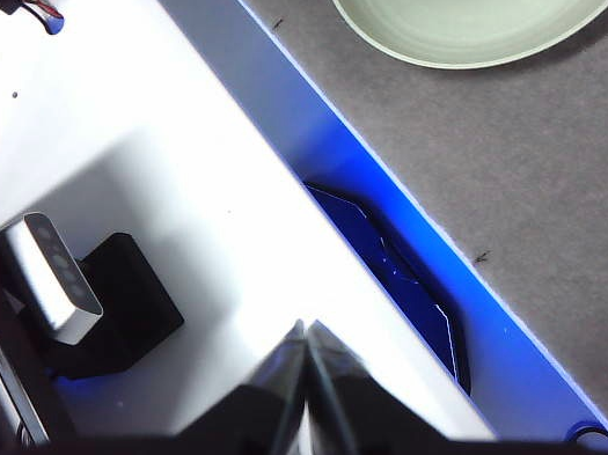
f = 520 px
camera range gap point [445, 213] over point [329, 397]: 9 inches.
camera range gap point [46, 133] over point [348, 316]: 4 inches.
point [43, 163] z-depth: 17 inches.
